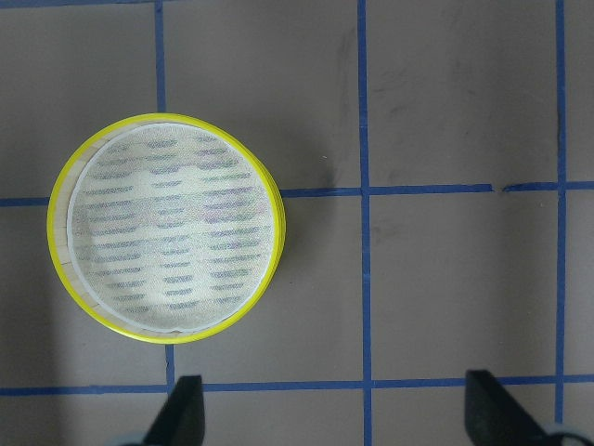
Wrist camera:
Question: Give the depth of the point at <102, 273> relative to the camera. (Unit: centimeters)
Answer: 43.0 cm

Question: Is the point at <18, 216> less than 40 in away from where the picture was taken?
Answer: yes

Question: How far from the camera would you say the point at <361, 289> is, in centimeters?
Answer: 52.3 cm

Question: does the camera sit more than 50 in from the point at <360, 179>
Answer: no

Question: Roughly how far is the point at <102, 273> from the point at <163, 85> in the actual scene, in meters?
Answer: 0.232 m

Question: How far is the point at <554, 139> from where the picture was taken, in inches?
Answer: 20.1 in

